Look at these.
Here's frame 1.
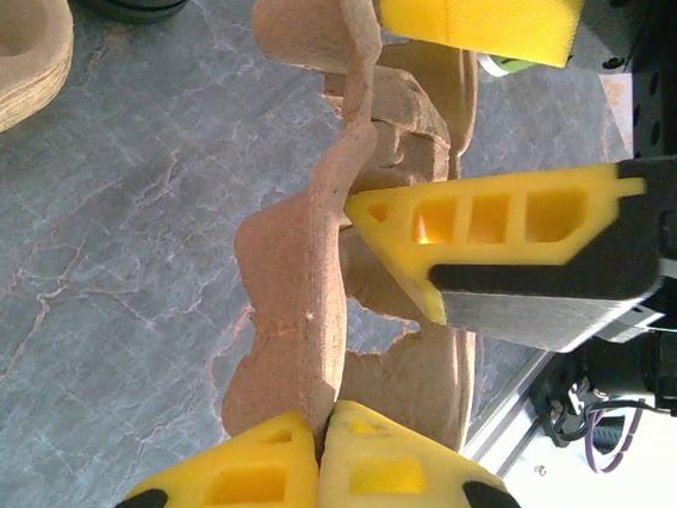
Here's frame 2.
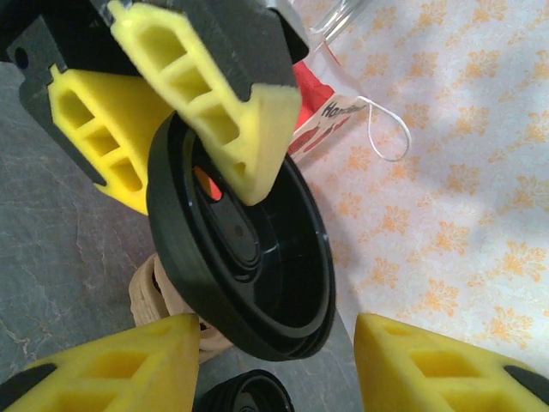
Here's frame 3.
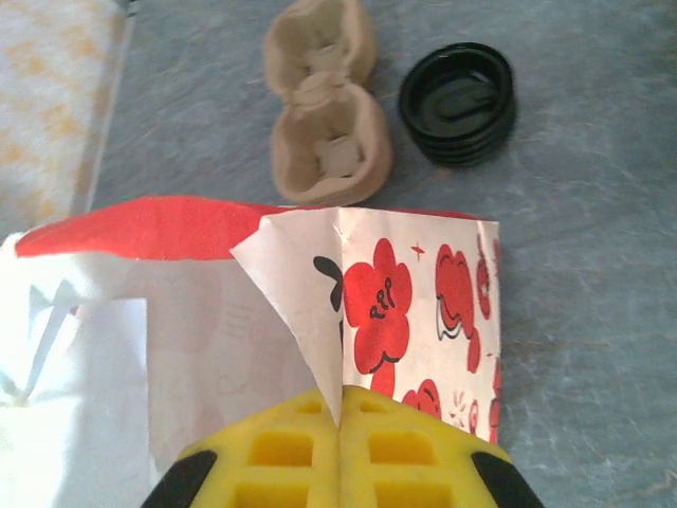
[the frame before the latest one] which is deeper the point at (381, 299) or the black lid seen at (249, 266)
Between the black lid seen at (249, 266) and the point at (381, 299), the one that lies farther from the camera is the point at (381, 299).
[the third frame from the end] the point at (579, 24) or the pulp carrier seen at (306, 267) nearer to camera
From the camera's viewpoint, the closer of the point at (579, 24) and the pulp carrier seen at (306, 267) is the pulp carrier seen at (306, 267).
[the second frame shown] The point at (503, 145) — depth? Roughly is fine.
From the lens, the point at (503, 145) is about 20 in away.
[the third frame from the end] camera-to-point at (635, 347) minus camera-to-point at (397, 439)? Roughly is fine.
The point at (635, 347) sits deeper in the scene than the point at (397, 439), by 14 in.
